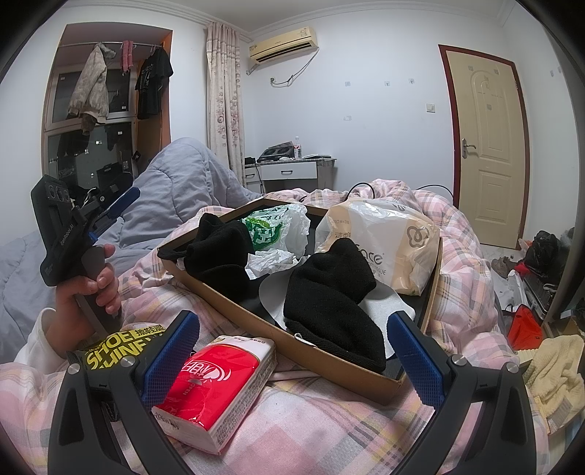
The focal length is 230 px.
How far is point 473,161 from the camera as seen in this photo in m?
1.468

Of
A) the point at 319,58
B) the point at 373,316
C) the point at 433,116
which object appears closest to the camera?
the point at 373,316

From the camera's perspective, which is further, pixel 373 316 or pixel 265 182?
pixel 265 182

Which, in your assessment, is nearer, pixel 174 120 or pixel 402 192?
pixel 402 192

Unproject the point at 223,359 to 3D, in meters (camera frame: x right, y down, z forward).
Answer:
(-0.042, 0.068, 0.127)

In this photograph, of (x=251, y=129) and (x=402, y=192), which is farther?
(x=251, y=129)

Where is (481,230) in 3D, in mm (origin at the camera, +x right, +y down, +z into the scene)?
(1908, -206, 1645)

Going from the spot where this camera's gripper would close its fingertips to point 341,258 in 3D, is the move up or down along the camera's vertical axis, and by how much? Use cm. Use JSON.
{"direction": "up", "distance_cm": 2.9}

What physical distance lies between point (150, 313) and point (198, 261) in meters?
0.084

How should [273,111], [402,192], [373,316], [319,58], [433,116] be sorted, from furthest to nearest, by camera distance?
[273,111]
[319,58]
[433,116]
[402,192]
[373,316]

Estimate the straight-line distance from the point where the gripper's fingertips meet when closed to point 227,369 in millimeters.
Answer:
53

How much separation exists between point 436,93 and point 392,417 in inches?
95.55

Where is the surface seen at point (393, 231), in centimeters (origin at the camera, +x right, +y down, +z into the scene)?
(10.6, -2.0, 21.3)

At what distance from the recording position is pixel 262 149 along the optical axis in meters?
2.484

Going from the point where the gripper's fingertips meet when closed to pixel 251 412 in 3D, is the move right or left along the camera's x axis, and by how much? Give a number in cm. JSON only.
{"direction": "left", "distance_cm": 2.4}

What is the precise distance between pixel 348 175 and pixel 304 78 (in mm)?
1211

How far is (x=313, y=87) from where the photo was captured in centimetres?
192.9

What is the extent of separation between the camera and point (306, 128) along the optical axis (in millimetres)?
2161

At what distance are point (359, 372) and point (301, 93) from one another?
2602 millimetres

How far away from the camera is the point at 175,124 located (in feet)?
5.076

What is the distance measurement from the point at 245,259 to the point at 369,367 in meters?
0.160

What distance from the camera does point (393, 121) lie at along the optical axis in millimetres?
1727

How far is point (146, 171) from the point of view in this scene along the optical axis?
54.7 cm

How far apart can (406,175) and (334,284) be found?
6.997 ft

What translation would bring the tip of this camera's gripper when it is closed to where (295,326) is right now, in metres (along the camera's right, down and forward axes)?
(0.003, 0.022, 0.039)

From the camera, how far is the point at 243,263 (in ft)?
0.754

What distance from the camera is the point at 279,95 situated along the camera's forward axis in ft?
6.982
